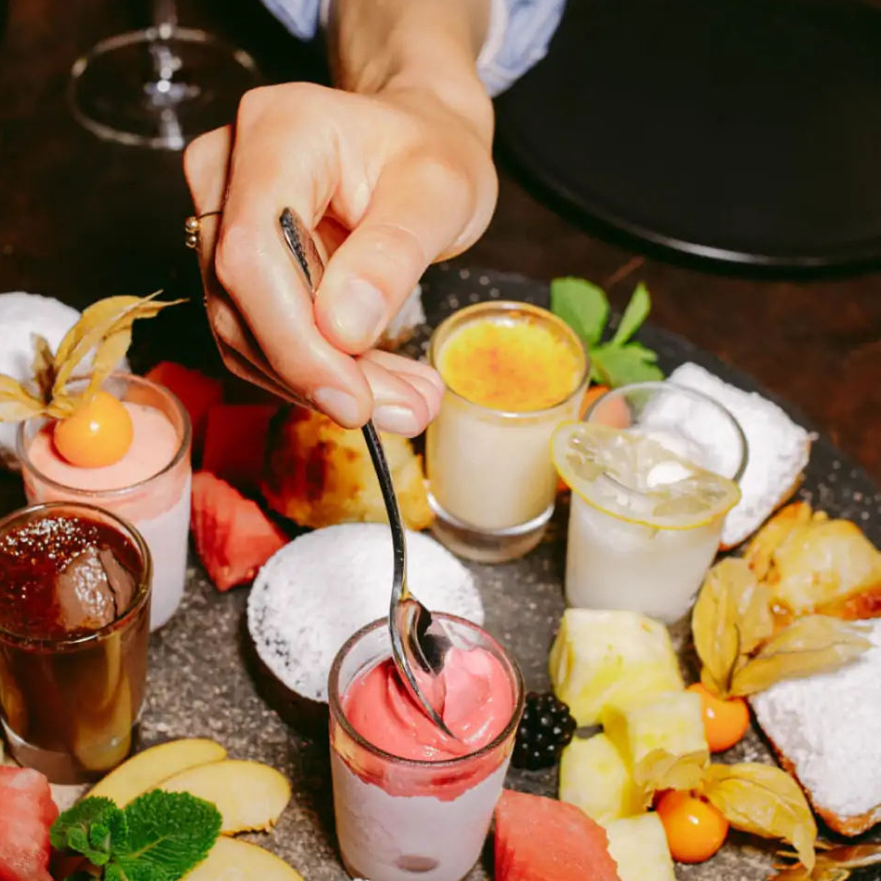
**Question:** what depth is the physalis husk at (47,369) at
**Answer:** ~51.8 centimeters.

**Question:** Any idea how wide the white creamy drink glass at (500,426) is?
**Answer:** ~3.9 centimeters.

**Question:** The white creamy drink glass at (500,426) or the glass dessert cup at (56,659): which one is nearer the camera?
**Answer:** The glass dessert cup.

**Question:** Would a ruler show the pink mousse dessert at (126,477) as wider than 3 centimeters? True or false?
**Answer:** True.

